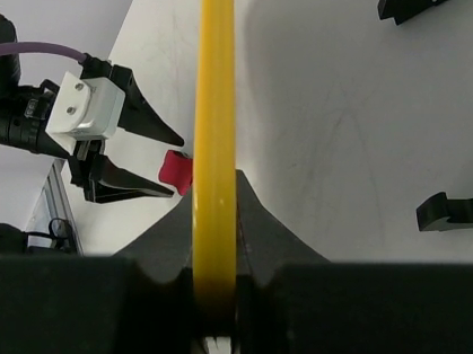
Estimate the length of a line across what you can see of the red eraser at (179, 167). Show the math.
True size ~ 3.4 cm
Edge pixels: (171, 184), (185, 155)
Size in pixels = sqrt((185 - 171)**2 + (184 - 155)**2) = 32 px
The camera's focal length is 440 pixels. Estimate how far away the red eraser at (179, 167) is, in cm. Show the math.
Depth = focal length * true size / size in pixels = 440 * 3.4 / 32 = 46.8 cm
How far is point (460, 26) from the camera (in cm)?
27.5
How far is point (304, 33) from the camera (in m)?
0.397
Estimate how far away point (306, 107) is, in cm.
36.8
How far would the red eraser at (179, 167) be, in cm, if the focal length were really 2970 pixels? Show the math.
Depth = focal length * true size / size in pixels = 2970 * 3.4 / 32 = 315.6 cm
